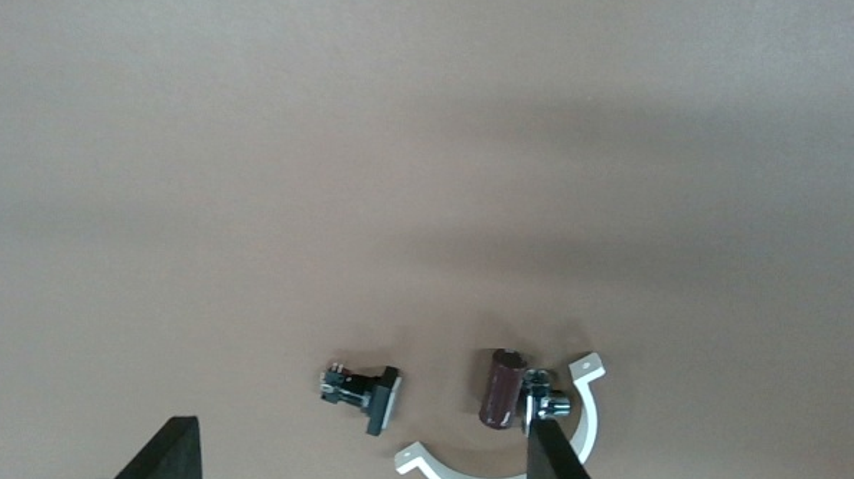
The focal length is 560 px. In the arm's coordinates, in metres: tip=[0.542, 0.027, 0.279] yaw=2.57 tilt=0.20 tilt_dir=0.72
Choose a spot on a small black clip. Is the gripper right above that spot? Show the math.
Small black clip: at (368, 395)
Spot straight below the gripper: (405, 220)
Offset right in the picture: about -0.033 m
Offset up in the picture: about -0.147 m
Picture right, in the arm's axes = (cos(yaw), sin(yaw)) = (cos(2.57), sin(2.57)) = (-0.841, 0.541)
Picture up, in the arm's axes = (-sin(yaw), cos(yaw)) = (-0.541, -0.841)
Move = offset right * picture right + offset up * picture up = -0.033 * (-0.841, 0.541) + (-0.147) * (-0.541, -0.841) = (0.107, 0.106) m
New position = tip + move = (0.542, 0.027) + (0.107, 0.106) = (0.649, 0.133) m
Distance to move = sqrt(0.107^2 + 0.106^2) = 0.151 m
Lined up (within 0.02 m)? 0.151 >= 0.02, so no
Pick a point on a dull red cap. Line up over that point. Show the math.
Dull red cap: at (503, 389)
Spot straight below the gripper: (405, 220)
Offset right in the picture: about 0.078 m
Offset up in the picture: about -0.138 m
Picture right, in the arm's axes = (cos(yaw), sin(yaw)) = (cos(2.57), sin(2.57)) = (-0.841, 0.541)
Picture up, in the arm's axes = (-sin(yaw), cos(yaw)) = (-0.541, -0.841)
Move = offset right * picture right + offset up * picture up = 0.078 * (-0.841, 0.541) + (-0.138) * (-0.541, -0.841) = (0.009, 0.158) m
New position = tip + move = (0.542, 0.027) + (0.009, 0.158) = (0.551, 0.185) m
Distance to move = sqrt(0.009^2 + 0.158^2) = 0.158 m
Already lined up (within 0.02 m)? 0.158 >= 0.02, so no
